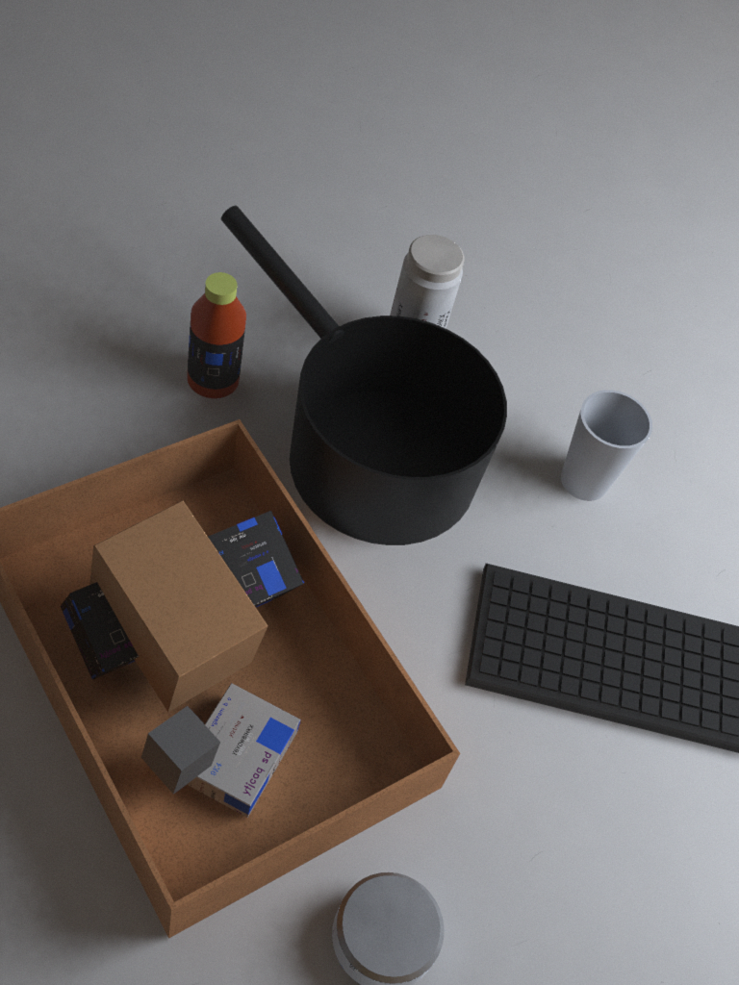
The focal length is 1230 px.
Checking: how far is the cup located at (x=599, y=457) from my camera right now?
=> 119.7 cm
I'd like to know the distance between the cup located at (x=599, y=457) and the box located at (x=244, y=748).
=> 44.7 cm
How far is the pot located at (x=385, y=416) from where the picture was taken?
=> 128.5 cm
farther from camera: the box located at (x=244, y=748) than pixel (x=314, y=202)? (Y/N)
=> N
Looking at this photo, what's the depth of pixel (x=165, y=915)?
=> 92.9 cm
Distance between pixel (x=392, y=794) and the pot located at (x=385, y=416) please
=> 44.2 cm
